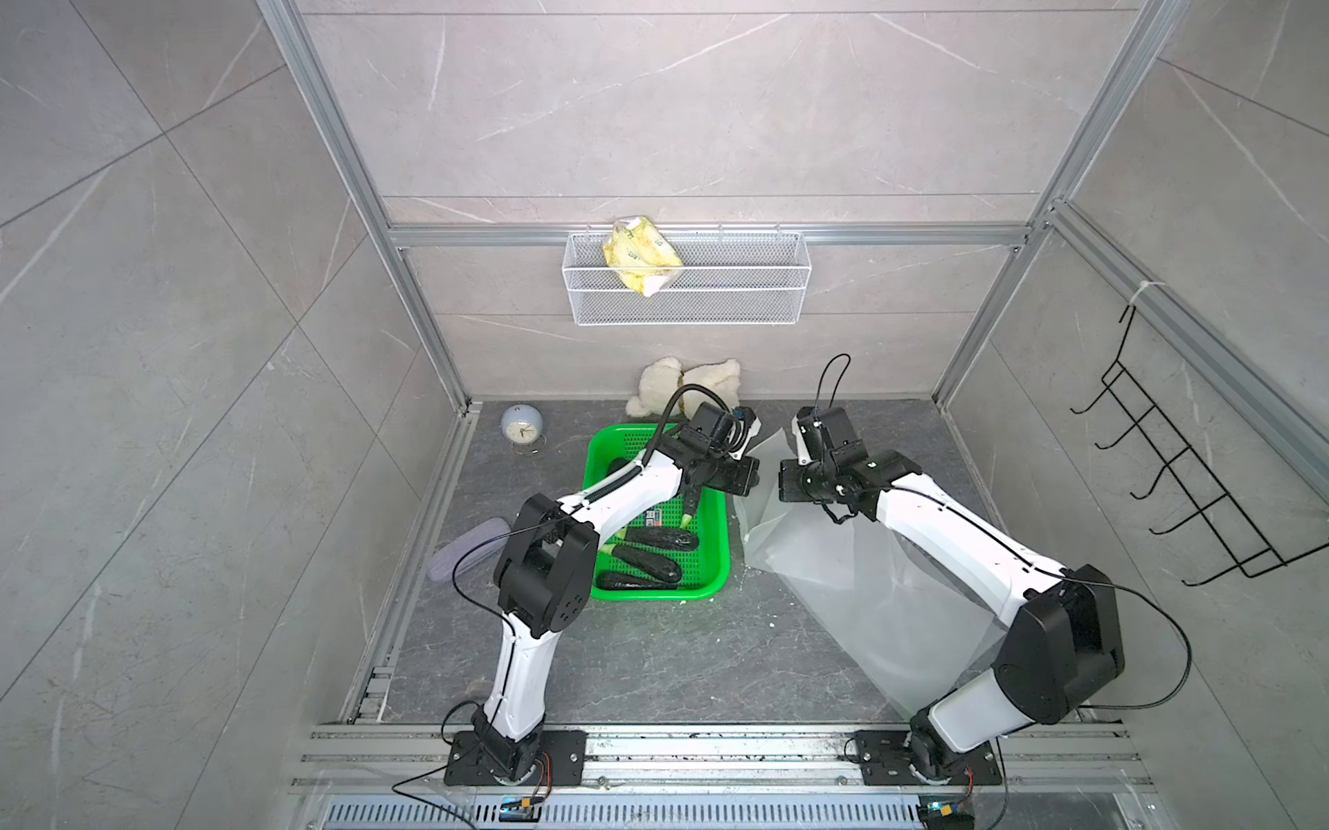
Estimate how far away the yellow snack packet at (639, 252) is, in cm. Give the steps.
True size ≈ 12.2 cm
Endpoints: (614, 228), (664, 277)
Size in pixels = √((664 - 614)² + (277 - 228)²) = 70 px
Focal length ≈ 500 px
Depth = focal length · true size / size in pixels = 500 · 12.2 / 70 = 87.1 cm
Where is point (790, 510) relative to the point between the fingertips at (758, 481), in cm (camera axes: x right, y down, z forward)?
3.9, 4.2, -8.0
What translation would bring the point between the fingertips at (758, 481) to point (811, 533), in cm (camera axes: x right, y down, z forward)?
11.0, 10.6, 5.5
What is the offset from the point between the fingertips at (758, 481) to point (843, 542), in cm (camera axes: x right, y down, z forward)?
17.0, 12.2, 5.1
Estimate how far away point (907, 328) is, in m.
1.116
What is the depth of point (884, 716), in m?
0.793
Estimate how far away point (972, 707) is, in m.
0.574
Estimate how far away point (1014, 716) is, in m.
0.513
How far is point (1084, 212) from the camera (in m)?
0.850
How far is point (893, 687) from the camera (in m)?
0.814
